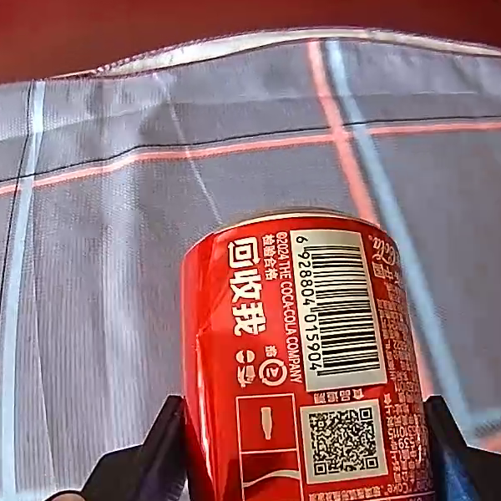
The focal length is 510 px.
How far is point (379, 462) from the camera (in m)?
0.091
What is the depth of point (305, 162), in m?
0.244
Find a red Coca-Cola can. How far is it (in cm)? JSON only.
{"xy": [308, 445], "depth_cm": 9.1}
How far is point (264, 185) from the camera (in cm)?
23.5
